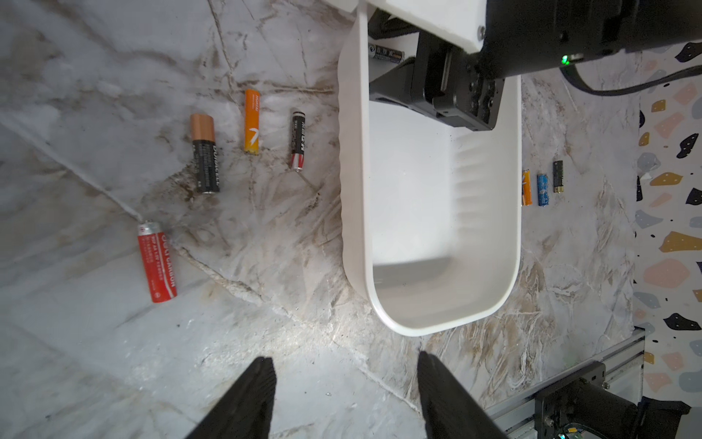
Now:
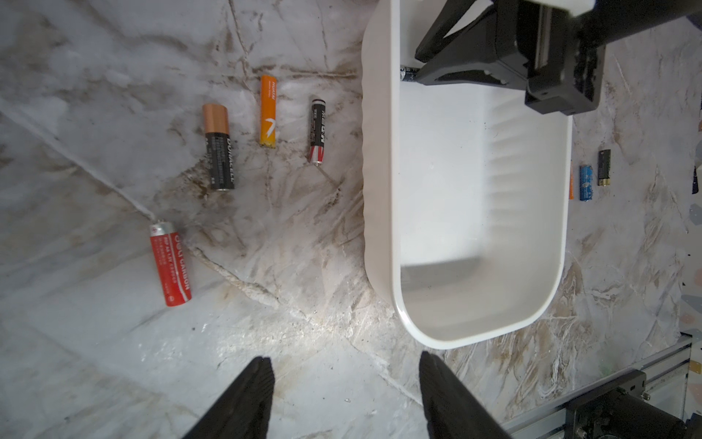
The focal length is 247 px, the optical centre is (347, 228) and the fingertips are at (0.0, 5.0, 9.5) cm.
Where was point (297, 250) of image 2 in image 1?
[279, 250]
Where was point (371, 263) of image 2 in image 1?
[349, 262]
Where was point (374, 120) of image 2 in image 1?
[348, 132]
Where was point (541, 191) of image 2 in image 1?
[499, 196]
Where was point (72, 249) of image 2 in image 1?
[59, 248]
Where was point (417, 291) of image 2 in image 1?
[392, 287]
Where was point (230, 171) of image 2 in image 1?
[215, 175]
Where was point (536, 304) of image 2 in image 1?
[498, 297]
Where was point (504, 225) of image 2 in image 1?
[470, 226]
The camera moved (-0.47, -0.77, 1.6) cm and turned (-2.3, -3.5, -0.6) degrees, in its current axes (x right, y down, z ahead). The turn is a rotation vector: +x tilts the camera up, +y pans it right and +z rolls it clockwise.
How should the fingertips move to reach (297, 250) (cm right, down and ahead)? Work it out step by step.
In image 1: (279, 250)
Lens distortion: small
Without the rotation = (279, 250) rotated by (2.3, 3.5, 0.6) degrees = (295, 239)
Parallax in y = 239 - 250 = -11 px
Pixels from centre = 239 - 228 = 11 px
Depth = (focal length * move down - pixels from centre * move ahead) / parallax = (247 * (-0.77) - 11 * 1.6) / (-11) = (-190.19 - 17.6) / (-11) = -207.79 / (-11) = 18.9 cm
Right of the camera = (x - centre x) * depth / focal length = (297 - 347) * 18.9 / 247 = -3.8 cm
Down from the camera = (y - centre y) * depth / focal length = (250 - 228) * 18.9 / 247 = 1.7 cm
From the fingertips = (right, down, depth) - fingertips = (-3.8, 1.7, 18.9) - (0.0, 5.0, 9.5) = (-3.8, -3.3, 9.4) cm
Between the fingers? no
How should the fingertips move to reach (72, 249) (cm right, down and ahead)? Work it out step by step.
In image 1: (59, 248)
Lens distortion: small
Without the rotation = (59, 248) rotated by (2.3, 3.5, 0.6) degrees = (93, 234)
Parallax in x = 93 - 72 = 21 px
Pixels from centre = 93 - 347 = -254 px
Depth = (focal length * move right - pixels from centre * move ahead) / parallax = (247 * (-0.47) - (-254) * 1.6) / 21 = (-116.09 - (-406.4)) / 21 = 290.31 / 21 = 13.8 cm
Right of the camera ≈ -15.4 cm
Down from the camera ≈ 1.0 cm
From the fingertips = (right, down, depth) - fingertips = (-15.4, 1.0, 13.8) - (0.0, 5.0, 9.5) = (-15.4, -4.0, 4.3) cm
Between the fingers? no
